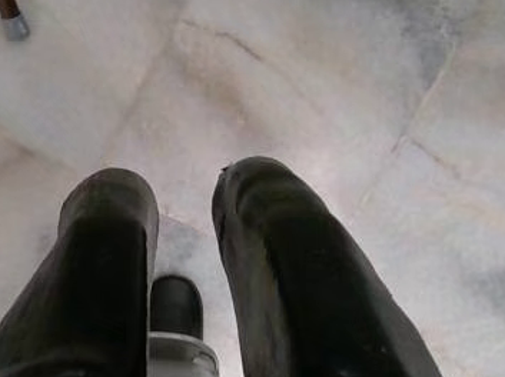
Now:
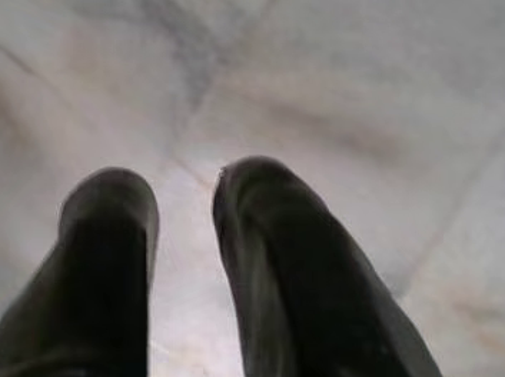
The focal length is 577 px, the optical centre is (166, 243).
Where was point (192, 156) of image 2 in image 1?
[426, 134]
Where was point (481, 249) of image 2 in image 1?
out of view
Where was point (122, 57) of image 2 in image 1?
[351, 37]
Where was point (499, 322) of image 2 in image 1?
out of view
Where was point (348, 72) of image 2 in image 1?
out of view
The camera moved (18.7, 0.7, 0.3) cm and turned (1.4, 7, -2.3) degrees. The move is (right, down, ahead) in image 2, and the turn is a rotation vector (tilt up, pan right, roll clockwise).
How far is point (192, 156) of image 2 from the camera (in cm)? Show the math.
In image 1: (426, 134)
Lens distortion: small
Without the rotation = (426, 134) rotated by (-1.4, -7, 2.3) degrees = (348, 162)
Disparity in x = 348 - 192 = 156 px
Pixels from centre = 348 - 166 = 182 px
Depth = (focal length * move right - pixels from centre * move ahead) / disparity = (577 * 18.7 - 182 * 0.3) / 156 = (10789.9 - 54.6) / 156 = 10735.3 / 156 = 68.8 cm
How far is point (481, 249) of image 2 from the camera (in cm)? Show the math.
In image 1: out of view, so can't triangulate
Depth by eye: about 71.8 cm
